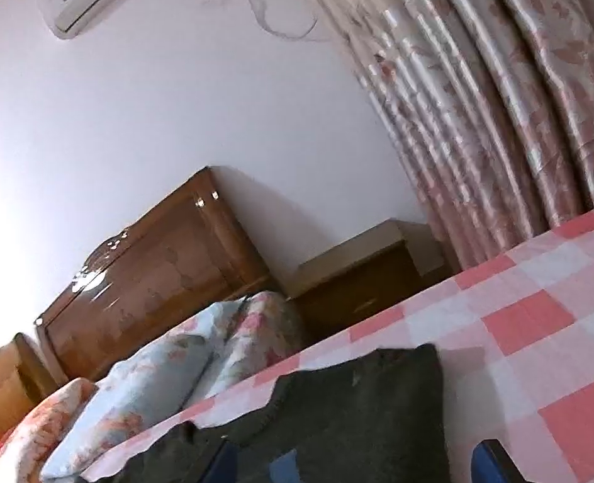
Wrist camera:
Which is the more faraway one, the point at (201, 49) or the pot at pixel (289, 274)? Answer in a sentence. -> There isn't a pot in this view.
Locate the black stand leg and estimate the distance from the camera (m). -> I can't find the black stand leg in this picture.
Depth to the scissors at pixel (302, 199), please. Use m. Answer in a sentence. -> No scissors in view, so I can't say.
